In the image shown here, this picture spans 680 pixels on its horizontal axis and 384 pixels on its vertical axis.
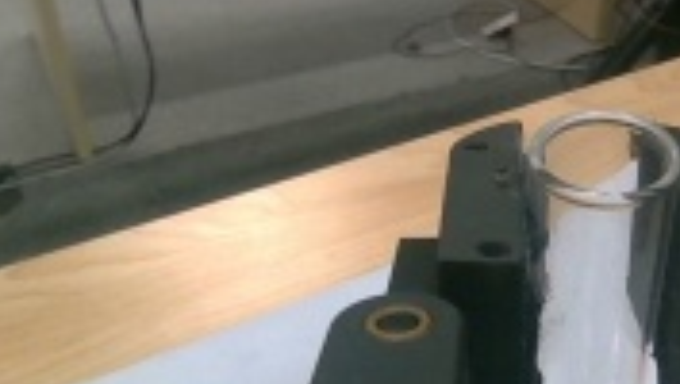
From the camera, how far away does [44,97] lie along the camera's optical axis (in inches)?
72.02

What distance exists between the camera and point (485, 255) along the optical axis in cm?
8.3

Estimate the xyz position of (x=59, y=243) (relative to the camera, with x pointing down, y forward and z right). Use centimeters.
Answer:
(8.2, 143.0, -43.4)

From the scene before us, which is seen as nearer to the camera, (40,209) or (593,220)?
(593,220)

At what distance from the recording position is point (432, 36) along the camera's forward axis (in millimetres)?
1954

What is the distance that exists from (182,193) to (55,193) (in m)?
0.21

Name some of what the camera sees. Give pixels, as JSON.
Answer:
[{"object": "clear glass test tube", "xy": [589, 359]}]

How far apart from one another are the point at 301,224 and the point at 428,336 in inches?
13.51

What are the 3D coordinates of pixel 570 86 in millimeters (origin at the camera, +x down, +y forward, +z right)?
(-229, 1751, 499)

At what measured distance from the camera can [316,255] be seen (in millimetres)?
395

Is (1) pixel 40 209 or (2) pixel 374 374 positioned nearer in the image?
(2) pixel 374 374

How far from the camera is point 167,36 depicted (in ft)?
6.50

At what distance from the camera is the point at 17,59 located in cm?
196.3

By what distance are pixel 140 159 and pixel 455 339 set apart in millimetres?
1573

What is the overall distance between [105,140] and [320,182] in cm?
129.4

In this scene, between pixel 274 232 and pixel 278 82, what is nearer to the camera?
pixel 274 232

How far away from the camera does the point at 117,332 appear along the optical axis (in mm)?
366

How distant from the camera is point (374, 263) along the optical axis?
1.277ft
